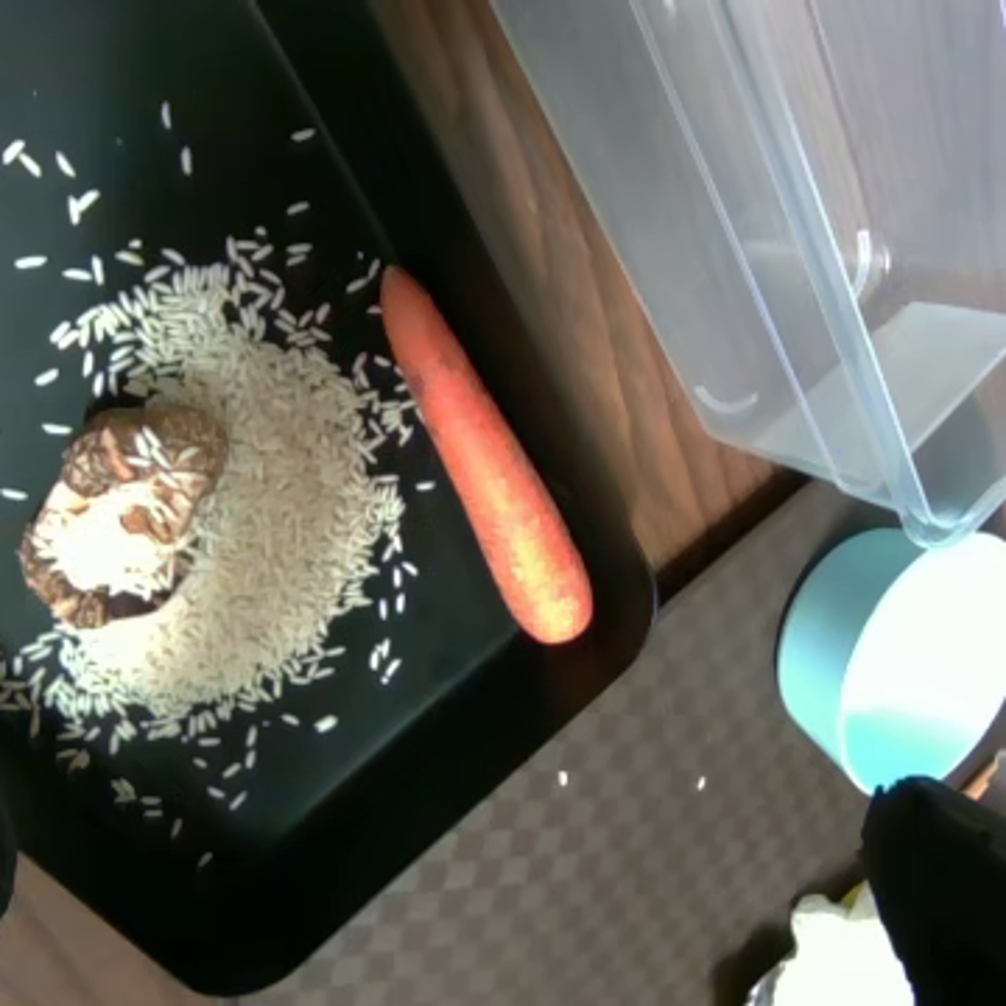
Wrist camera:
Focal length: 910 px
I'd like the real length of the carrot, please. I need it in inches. 5.2 inches.
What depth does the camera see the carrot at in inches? 11.3 inches.
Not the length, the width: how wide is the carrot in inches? 0.9 inches.
